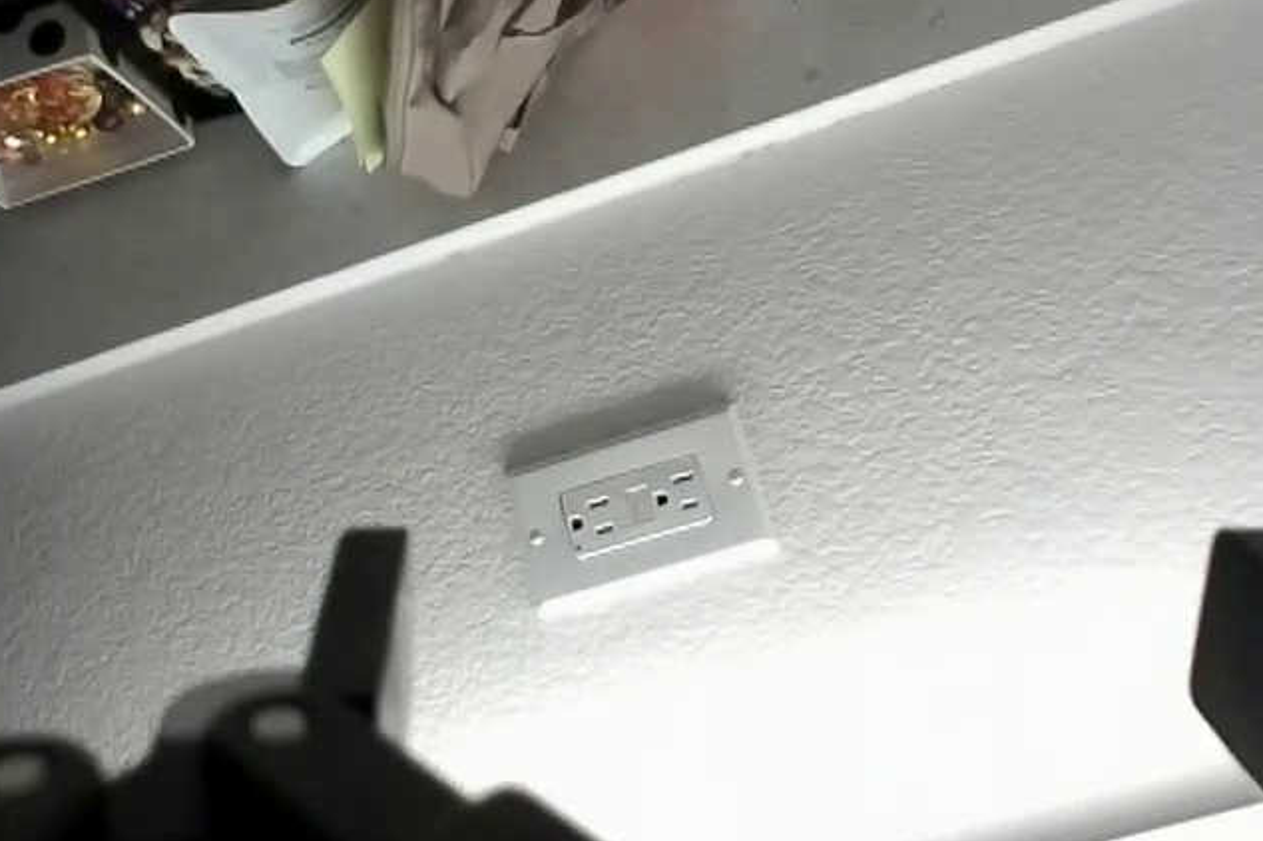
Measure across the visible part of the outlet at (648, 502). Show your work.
Physical span ≈ 6.5 cm
Edges: (566, 527), (706, 486)
Apparent span = √((706 - 566)² + (527 - 486)²) = 146 px
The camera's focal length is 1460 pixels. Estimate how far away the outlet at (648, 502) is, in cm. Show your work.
Distance from the camera = focal length · physical span / apparent span = 1460 · 6.5 / 146 = 65.0 cm
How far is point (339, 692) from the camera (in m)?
0.12
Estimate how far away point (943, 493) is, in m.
0.64
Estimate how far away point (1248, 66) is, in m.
0.65
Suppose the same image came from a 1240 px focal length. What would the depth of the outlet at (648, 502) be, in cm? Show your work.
Distance from the camera = focal length · physical span / apparent span = 1240 · 6.5 / 146 = 55.2 cm
